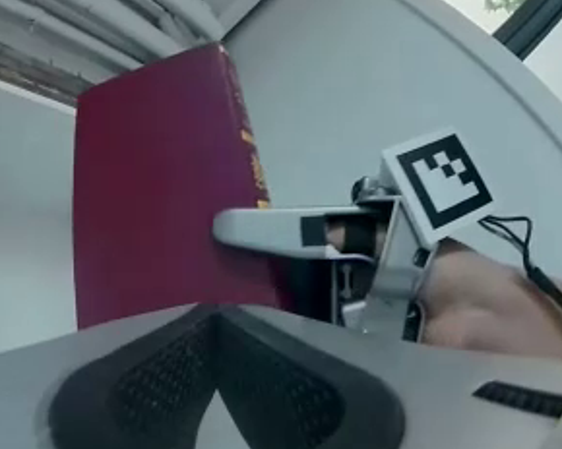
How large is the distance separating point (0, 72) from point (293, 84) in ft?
3.295

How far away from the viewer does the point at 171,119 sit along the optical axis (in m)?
0.224

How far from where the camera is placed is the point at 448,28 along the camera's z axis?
2.670 feet

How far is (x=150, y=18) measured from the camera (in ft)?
3.451

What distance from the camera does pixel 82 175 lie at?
22.4 cm

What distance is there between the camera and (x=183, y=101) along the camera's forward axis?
226 millimetres

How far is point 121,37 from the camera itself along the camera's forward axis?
0.767m

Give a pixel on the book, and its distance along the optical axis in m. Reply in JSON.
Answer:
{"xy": [157, 221], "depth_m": 0.213}

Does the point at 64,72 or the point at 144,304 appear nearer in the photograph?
the point at 144,304

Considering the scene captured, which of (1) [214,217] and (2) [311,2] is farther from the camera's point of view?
(2) [311,2]

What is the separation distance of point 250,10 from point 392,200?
1.397 meters

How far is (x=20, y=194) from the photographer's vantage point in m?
0.349

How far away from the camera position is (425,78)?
86.8cm

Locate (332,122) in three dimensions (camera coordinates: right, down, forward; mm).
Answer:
(189, -348, 995)

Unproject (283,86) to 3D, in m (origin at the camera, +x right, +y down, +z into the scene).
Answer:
(0.027, -0.540, 1.075)

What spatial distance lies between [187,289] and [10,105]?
303 millimetres

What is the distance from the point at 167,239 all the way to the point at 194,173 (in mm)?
55

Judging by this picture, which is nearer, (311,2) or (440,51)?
(440,51)
